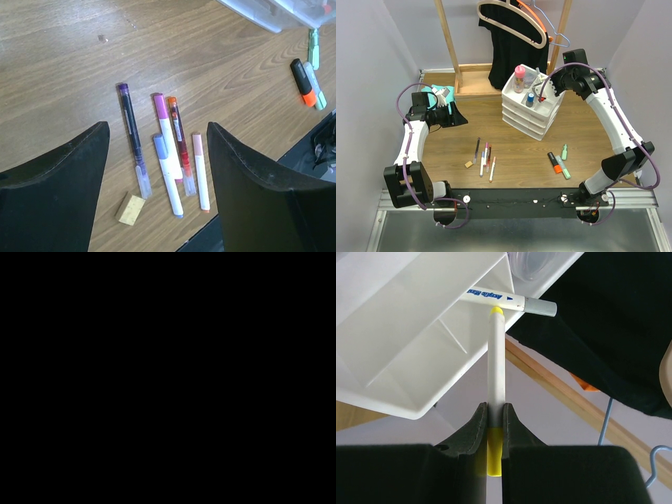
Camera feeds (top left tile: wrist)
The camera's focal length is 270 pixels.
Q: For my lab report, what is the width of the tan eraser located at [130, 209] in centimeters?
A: 2.5 cm.
